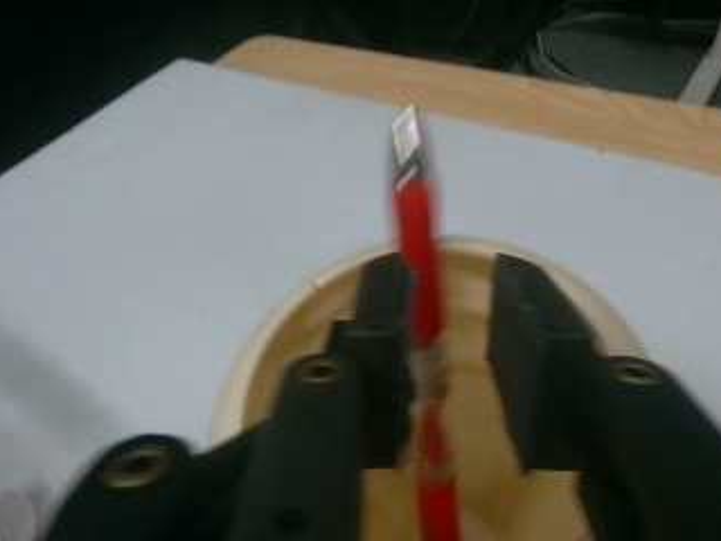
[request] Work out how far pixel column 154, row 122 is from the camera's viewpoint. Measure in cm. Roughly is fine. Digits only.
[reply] 41
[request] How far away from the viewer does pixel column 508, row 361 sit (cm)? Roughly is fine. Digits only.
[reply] 8
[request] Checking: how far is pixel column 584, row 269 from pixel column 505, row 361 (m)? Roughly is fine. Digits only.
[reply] 0.17
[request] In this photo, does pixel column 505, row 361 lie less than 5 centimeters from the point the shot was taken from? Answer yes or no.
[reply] no
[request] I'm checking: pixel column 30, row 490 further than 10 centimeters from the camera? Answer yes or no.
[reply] yes
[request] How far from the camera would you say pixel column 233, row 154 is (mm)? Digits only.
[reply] 355
